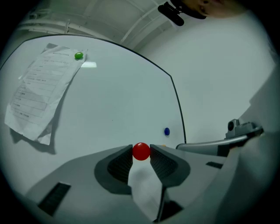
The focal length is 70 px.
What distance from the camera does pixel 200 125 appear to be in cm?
40.8

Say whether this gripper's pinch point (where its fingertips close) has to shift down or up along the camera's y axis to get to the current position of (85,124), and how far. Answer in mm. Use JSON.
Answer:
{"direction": "up", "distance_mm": 28}

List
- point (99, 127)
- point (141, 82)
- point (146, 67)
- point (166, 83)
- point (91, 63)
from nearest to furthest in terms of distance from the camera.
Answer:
point (99, 127), point (91, 63), point (141, 82), point (146, 67), point (166, 83)

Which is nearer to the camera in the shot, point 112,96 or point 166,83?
point 112,96

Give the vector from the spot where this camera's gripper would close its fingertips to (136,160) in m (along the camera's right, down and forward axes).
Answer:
(-0.018, 0.069, 0.037)

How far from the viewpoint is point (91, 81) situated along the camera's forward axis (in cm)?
14.1

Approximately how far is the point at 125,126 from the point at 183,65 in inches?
35.33

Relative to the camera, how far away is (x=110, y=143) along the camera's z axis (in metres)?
0.130

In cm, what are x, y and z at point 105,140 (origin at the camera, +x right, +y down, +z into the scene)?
(-7.5, 6.1, 12.6)

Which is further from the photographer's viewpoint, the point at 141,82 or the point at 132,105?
the point at 141,82

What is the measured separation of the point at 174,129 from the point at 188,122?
31.8cm

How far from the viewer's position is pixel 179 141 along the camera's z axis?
0.910ft

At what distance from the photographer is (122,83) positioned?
19.3 cm

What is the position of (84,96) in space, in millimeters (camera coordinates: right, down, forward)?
(-130, -37, 124)

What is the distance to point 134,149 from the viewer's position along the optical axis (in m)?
0.111

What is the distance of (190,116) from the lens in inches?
18.95

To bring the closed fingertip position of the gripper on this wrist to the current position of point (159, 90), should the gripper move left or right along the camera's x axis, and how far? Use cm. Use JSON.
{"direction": "right", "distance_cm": 8.3}

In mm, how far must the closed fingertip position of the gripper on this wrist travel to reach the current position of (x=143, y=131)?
75

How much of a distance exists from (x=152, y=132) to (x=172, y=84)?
1.338 ft

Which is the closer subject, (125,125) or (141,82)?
(125,125)

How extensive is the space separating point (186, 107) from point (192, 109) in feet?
0.193

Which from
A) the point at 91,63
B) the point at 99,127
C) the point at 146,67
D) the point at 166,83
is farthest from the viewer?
the point at 166,83

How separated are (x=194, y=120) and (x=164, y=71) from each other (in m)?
0.458

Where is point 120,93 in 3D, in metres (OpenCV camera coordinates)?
(-0.056, -0.054, 0.180)

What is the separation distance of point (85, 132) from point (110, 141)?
0.057 m

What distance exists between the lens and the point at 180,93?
572mm

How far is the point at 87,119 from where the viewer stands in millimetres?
117
